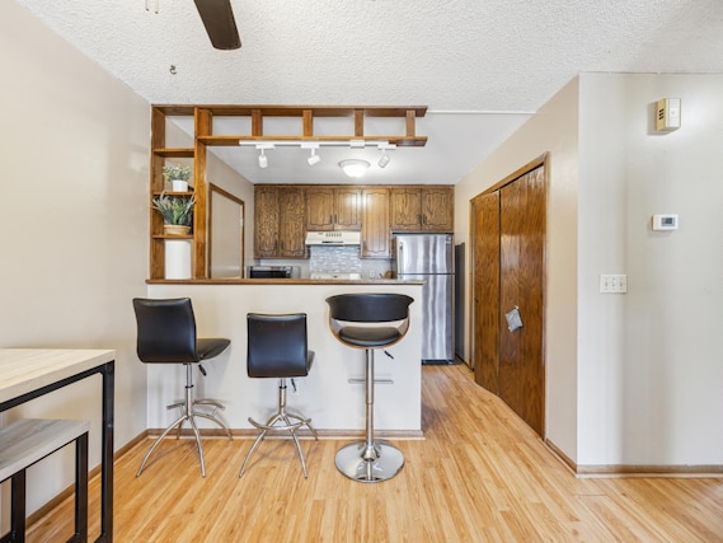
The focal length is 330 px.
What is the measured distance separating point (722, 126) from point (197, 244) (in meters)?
3.45

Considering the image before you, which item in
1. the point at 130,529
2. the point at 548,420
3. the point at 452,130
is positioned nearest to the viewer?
the point at 130,529

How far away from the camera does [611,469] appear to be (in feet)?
6.25

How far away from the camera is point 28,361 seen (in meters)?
1.21

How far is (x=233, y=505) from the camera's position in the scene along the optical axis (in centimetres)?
169

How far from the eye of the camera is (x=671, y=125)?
182 cm

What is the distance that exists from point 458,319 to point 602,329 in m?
2.54

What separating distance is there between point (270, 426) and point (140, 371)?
3.38ft

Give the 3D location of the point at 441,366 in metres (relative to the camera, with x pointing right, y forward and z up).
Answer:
(1.01, 4.10, -1.20)

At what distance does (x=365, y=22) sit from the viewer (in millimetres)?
1564

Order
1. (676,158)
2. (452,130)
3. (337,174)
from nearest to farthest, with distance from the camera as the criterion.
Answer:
(676,158)
(452,130)
(337,174)

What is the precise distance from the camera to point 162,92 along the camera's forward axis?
2247mm

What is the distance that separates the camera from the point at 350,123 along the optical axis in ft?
8.70

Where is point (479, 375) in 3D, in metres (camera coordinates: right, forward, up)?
(1.26, 3.45, -1.11)

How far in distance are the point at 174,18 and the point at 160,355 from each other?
1731mm

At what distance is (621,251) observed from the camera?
6.26 ft

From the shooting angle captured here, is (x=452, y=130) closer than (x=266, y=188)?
Yes

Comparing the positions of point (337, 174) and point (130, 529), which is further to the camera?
point (337, 174)

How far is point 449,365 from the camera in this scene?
4.14 meters

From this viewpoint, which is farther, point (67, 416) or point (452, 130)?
point (452, 130)

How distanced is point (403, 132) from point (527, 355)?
2070 mm

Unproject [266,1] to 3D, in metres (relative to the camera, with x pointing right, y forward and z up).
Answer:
(-0.42, 1.45, 1.19)

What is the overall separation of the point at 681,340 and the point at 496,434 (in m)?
1.30
